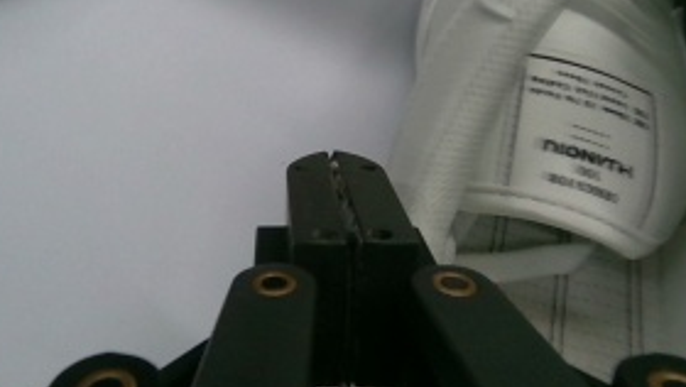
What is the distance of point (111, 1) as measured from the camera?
10.32 inches

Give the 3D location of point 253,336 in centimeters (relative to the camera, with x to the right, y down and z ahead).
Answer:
(-1.1, 1.7, 6.3)

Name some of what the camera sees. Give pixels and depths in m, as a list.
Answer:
- labelled tongue (589,140): 0.157 m

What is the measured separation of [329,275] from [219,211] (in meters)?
0.13

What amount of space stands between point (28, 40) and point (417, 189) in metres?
0.22

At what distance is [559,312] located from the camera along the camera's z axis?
185mm

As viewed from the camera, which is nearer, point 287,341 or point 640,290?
point 287,341

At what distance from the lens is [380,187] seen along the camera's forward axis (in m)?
0.10

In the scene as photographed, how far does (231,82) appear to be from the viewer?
0.23 meters

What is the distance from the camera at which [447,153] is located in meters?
0.13

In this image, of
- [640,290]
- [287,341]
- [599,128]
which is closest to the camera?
[287,341]

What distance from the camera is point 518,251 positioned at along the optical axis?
7.24 inches

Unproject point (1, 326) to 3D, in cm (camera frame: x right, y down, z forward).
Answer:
(-11.8, 4.7, 17.5)

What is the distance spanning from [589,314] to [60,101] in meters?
0.23

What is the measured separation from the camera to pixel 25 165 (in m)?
0.21

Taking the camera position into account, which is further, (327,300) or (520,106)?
(520,106)

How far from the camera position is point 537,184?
15.0cm
